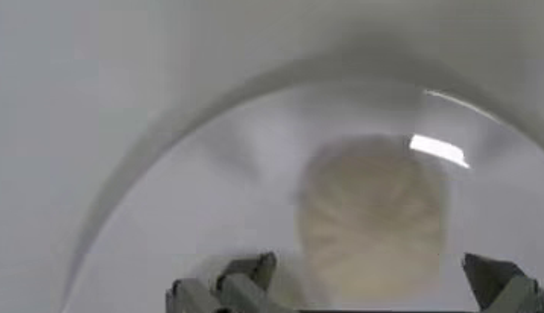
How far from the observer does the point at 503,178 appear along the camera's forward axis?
26.9 cm

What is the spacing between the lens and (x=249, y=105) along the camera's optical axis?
263 millimetres

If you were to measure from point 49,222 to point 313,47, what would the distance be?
0.168 meters

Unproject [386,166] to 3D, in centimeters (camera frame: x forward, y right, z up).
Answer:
(27.0, 6.4, -0.6)

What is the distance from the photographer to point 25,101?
0.924ft

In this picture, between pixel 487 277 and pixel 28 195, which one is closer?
pixel 487 277

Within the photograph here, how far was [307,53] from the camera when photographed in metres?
0.280

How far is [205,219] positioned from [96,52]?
10.7cm

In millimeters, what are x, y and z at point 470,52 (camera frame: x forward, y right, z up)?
(278, 117, 61)

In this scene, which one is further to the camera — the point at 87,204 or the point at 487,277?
the point at 87,204

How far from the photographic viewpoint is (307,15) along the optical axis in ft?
0.920

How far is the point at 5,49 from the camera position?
0.928 ft

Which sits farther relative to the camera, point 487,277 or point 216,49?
point 216,49

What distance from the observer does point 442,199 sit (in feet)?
0.892

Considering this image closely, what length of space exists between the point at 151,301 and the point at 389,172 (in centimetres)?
14.3

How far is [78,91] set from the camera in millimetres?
281

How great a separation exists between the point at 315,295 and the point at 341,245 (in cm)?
3.1

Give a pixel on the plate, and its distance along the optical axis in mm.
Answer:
(198, 193), 268 mm
